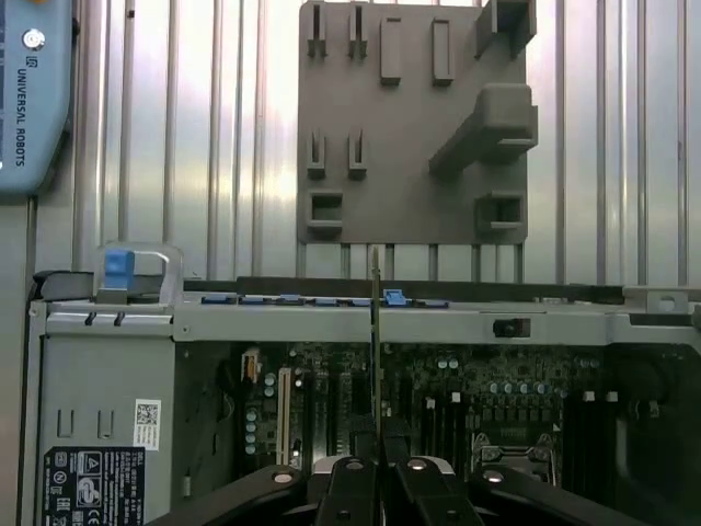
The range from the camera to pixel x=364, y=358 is 37.0 centimeters.
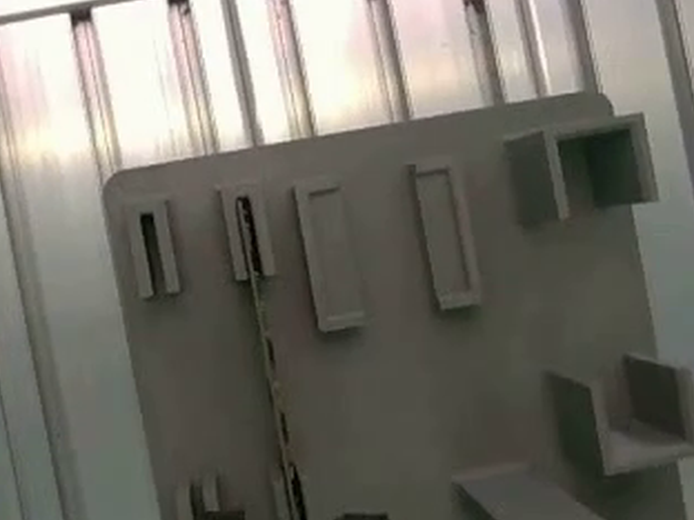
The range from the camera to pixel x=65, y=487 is 34.6 centimeters.
